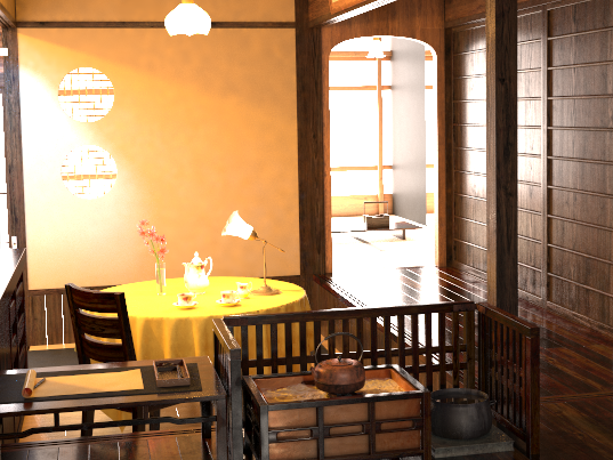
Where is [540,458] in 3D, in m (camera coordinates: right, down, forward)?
(0.90, 0.87, 3.90)

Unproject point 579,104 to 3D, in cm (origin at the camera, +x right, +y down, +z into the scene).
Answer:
(167, -77, 613)

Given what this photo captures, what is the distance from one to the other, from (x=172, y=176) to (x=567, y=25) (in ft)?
10.9

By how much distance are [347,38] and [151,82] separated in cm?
162

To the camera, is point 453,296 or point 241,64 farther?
point 241,64

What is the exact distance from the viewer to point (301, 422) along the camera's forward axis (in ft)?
12.1

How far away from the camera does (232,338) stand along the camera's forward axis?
12.5 ft

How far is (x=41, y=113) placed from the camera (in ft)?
25.4

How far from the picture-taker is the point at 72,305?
5005 mm

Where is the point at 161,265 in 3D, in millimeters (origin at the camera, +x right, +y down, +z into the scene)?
(-868, 210, 6095)

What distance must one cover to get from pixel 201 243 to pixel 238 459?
4512mm

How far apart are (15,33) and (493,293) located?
15.4 ft

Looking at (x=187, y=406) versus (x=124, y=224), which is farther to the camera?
(x=124, y=224)

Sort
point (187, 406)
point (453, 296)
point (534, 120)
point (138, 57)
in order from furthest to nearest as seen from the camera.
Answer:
point (138, 57) > point (453, 296) > point (534, 120) > point (187, 406)

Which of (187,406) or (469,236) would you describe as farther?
(469,236)

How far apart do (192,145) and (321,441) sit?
4.64m

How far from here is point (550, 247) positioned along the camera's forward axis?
6589 mm

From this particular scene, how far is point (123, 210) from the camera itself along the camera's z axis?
7957mm

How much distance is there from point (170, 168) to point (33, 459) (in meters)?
4.21

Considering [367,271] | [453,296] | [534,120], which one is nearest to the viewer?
[534,120]

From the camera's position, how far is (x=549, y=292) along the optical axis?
6.67m

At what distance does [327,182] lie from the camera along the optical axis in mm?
8270

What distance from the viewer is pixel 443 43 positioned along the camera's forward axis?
8344mm
